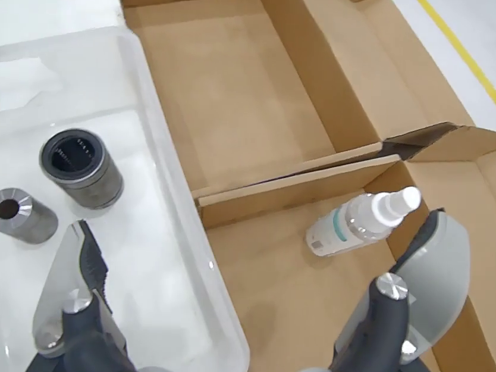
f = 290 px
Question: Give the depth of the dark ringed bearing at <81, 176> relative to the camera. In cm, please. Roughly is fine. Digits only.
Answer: 23

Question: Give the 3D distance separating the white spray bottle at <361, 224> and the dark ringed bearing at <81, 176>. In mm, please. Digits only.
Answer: 224

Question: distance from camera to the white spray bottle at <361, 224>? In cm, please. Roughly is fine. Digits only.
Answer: 22

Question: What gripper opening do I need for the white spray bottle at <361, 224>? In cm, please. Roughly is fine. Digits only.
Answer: 4

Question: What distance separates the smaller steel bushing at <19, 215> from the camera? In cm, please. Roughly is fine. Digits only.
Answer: 23

